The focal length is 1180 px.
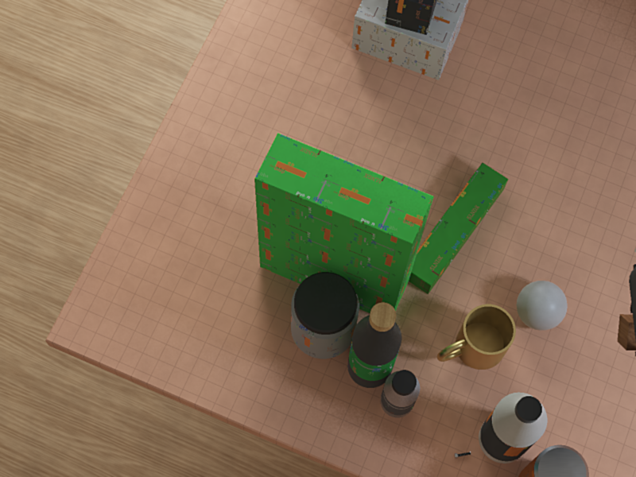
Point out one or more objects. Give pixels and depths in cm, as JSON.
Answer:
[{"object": "box", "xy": [456, 226], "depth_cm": 160.4}, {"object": "ball", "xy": [541, 305], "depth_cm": 153.9}]

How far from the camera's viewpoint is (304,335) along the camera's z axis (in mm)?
1494

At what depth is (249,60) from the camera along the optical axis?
1731mm

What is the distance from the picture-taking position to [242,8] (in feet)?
5.78

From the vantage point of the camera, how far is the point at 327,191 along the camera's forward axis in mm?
1332

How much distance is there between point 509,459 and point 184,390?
433 mm

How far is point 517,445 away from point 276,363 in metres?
0.34

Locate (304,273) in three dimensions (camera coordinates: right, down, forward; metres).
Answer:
(-0.018, 0.046, 1.560)

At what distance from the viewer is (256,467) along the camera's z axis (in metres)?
2.21

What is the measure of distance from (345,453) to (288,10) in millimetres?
669

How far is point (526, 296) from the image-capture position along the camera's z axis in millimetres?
1552

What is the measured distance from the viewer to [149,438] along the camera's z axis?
7.282 ft

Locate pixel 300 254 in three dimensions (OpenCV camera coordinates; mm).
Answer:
(-22, 20, 1498)

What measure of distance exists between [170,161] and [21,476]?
831 millimetres

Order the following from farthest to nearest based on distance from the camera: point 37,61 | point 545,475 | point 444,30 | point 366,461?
point 37,61 → point 444,30 → point 366,461 → point 545,475

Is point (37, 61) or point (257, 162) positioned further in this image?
point (37, 61)

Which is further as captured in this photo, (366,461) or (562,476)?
(366,461)

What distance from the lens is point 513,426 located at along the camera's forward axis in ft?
4.58
